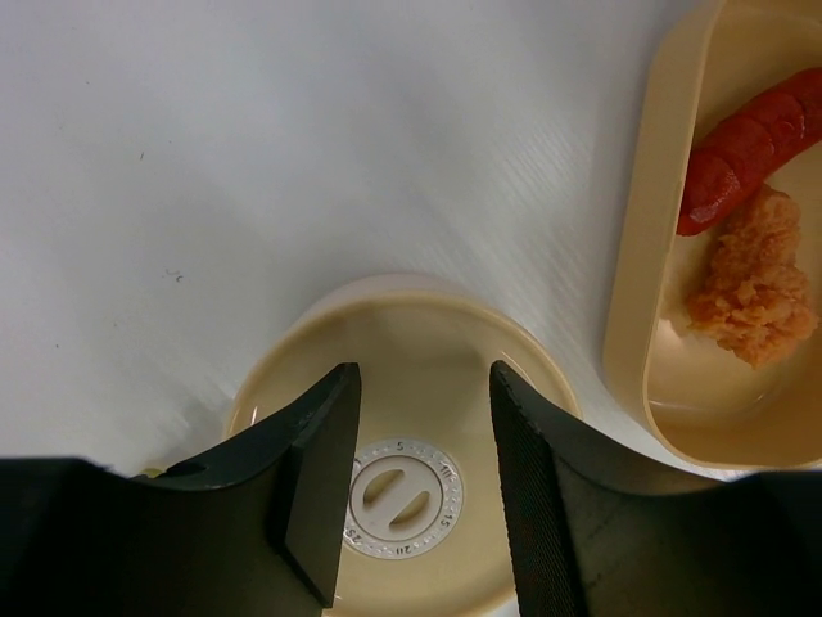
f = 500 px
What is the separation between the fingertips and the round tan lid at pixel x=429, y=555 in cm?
6.3 cm
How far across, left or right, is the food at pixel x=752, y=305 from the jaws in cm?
Right by 12.8 cm
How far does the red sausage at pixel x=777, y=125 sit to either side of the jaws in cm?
Right by 13.2 cm
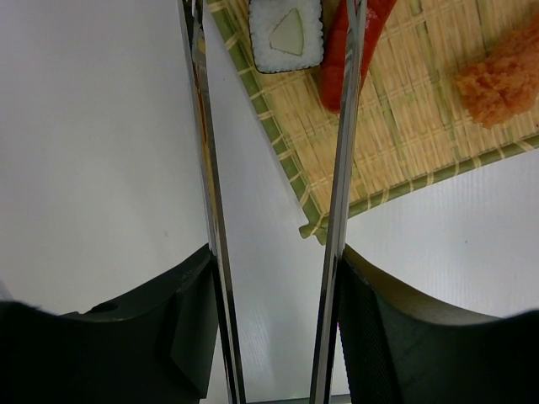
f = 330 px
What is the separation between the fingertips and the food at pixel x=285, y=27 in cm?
11.9 cm
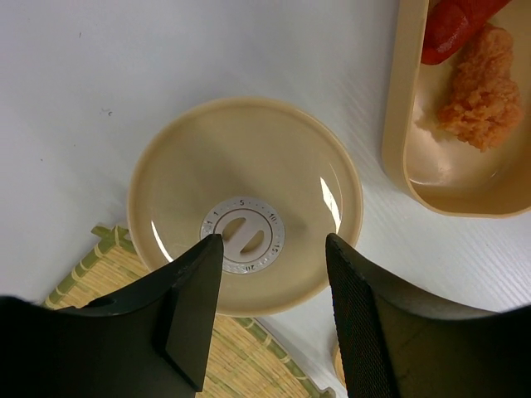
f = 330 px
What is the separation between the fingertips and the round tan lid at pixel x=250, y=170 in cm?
3.5 cm
